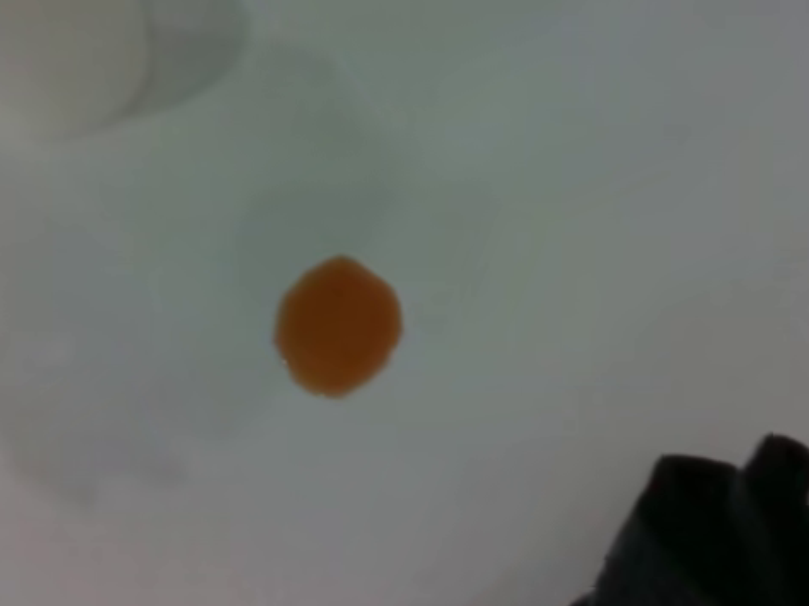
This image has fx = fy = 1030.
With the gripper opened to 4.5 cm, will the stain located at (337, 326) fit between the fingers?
yes
